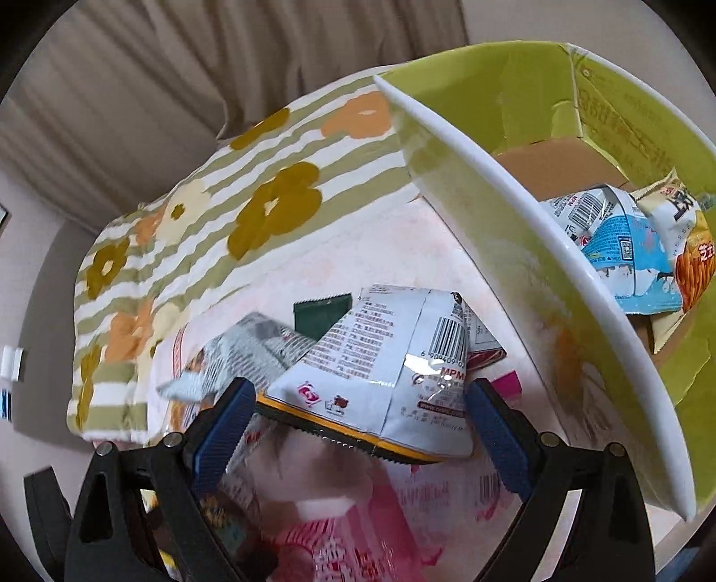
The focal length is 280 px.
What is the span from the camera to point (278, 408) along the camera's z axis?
0.134 m

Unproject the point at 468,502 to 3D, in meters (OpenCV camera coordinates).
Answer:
(0.055, 0.098, 0.104)

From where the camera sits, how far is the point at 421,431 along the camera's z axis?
4.47 inches

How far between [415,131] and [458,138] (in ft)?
0.191

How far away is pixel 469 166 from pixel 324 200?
0.517m

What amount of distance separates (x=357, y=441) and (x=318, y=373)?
0.039m

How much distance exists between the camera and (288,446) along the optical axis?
0.537ft

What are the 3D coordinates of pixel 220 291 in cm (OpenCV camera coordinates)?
(-29.8, -3.3, 53.9)

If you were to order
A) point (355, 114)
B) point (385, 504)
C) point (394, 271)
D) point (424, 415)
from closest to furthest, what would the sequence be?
1. point (424, 415)
2. point (385, 504)
3. point (394, 271)
4. point (355, 114)

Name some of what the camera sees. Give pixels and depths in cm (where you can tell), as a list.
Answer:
- yellow-green box (537, 188): 19.8 cm
- orange packet (693, 264)
- striped flower blanket (201, 215): 74.6 cm
- blue packet (627, 250)
- small dark green packet (320, 313): 22.9 cm
- barcode (447, 339): 13.1 cm

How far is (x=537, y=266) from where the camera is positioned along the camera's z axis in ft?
0.305

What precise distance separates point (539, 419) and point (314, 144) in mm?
801

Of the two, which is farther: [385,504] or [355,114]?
[355,114]

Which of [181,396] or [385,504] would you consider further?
[181,396]

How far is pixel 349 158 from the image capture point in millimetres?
607

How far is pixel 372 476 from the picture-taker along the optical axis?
15.4 centimetres

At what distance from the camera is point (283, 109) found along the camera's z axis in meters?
0.825

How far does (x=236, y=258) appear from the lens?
57.3cm
